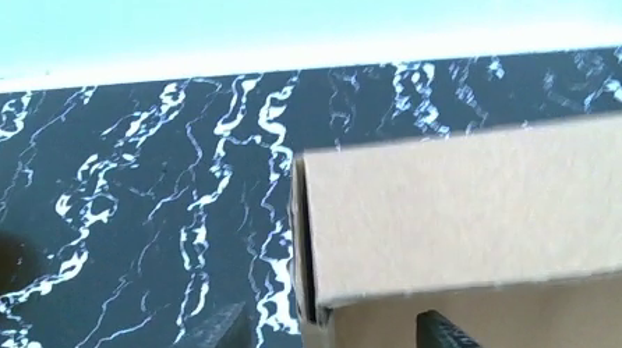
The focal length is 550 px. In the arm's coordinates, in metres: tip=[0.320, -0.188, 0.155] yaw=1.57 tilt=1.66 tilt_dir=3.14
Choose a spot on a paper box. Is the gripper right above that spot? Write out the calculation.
Paper box: pixel (600, 248)
Spot straight below the gripper: (329, 323)
Error right in the image ≈ 0.059 m
Error up in the image ≈ -0.011 m, ignoring height (the point only appears above the landing spot because of the viewpoint)
Image right, in the arm's axes = (cos(yaw), sin(yaw)) = (cos(1.57), sin(1.57)) = (0.001, 1.000)
Image up, in the arm's axes = (-sin(yaw), cos(yaw)) = (-1.000, 0.001)
Move = error right * image right + error up * image up = 0.059 * (0.001, 1.000) + (-0.011) * (-1.000, 0.001) = (0.011, 0.059) m
Target = tip + move = (0.320, -0.188) + (0.011, 0.059) = (0.331, -0.129) m
Distance to move = sqrt(0.011^2 + 0.059^2) = 0.060 m
Lined up (within 0.02 m)? 0.060 >= 0.02, so no
